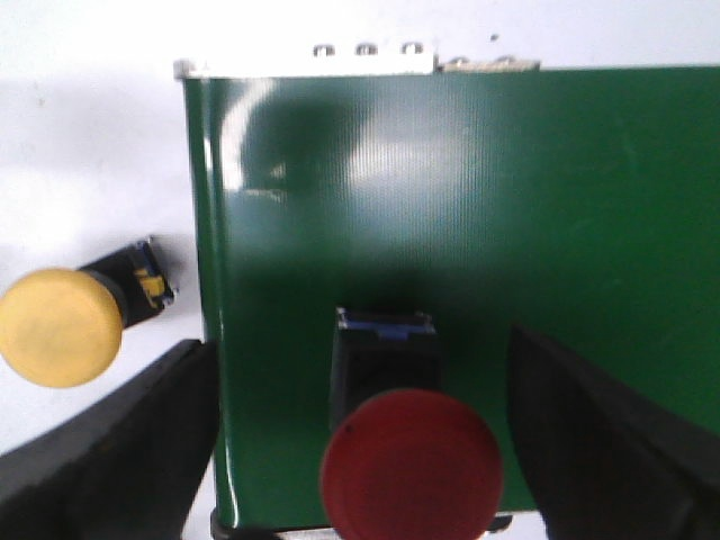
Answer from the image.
The surface at (288, 417) lies at roughly 19 cm from the camera.
The camera sees the surface at (50, 136) at a depth of 24 cm.
Of the surface at (285, 360) and the surface at (66, 51), the one in front from the camera's view is the surface at (285, 360).
